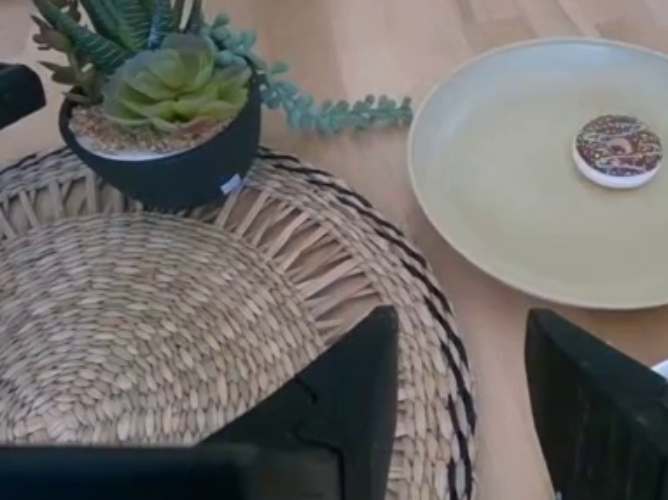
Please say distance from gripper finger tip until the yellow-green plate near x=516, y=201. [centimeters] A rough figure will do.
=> ~22 centimeters
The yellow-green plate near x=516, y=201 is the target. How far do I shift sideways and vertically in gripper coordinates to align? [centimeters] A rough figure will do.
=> Right 5 centimeters, down 3 centimeters
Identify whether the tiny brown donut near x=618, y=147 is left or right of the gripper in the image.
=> Right
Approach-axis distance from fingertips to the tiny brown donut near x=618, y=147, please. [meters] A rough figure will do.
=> ~0.22 meters
